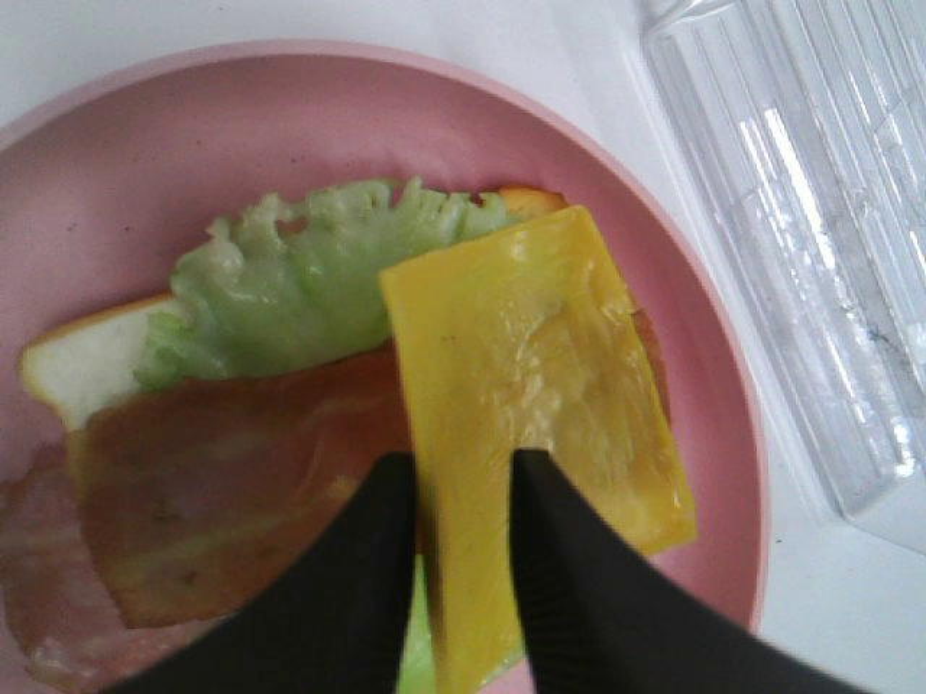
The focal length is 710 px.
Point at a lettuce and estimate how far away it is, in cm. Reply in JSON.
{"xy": [278, 295], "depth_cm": 14.9}
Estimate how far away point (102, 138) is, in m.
0.146
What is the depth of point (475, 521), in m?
0.125
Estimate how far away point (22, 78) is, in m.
0.161
